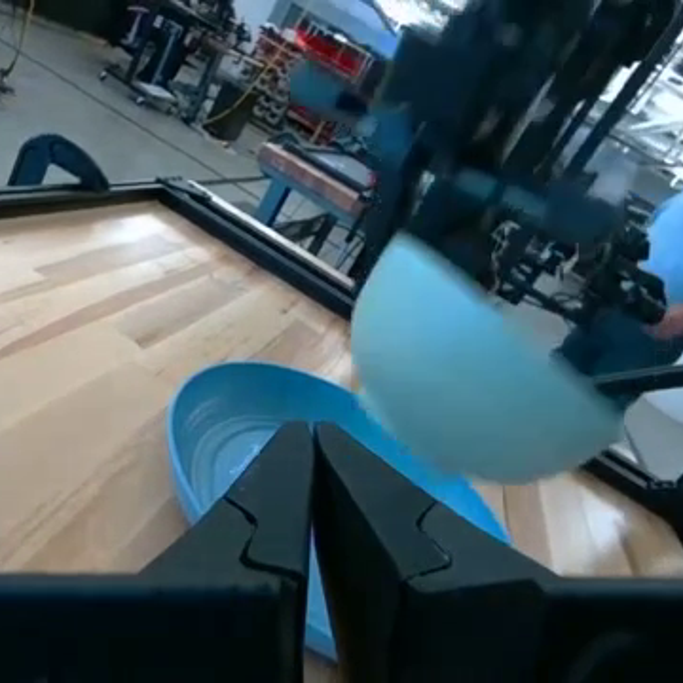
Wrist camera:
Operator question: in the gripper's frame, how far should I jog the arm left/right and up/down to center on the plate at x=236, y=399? 1.2 inches left, 5.0 inches down
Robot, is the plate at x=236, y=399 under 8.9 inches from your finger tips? nope
